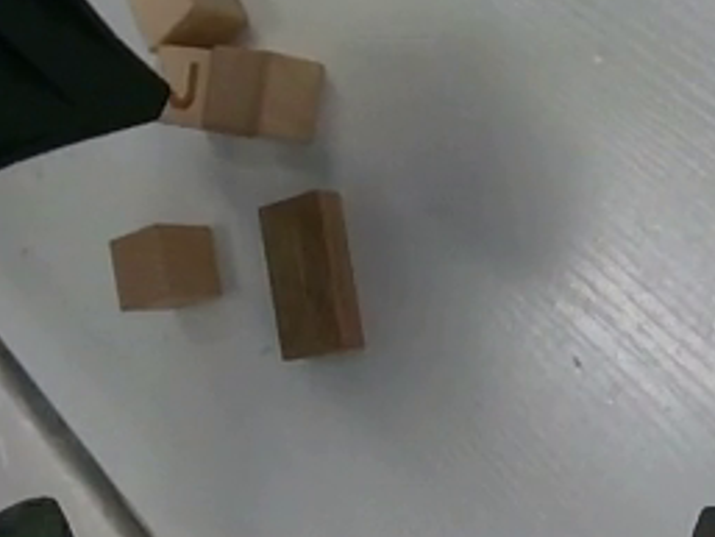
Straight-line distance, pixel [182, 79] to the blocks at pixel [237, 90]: 0.03 m.
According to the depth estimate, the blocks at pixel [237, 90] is 0.41 m from the camera.
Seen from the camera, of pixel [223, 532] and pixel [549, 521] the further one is pixel [223, 532].
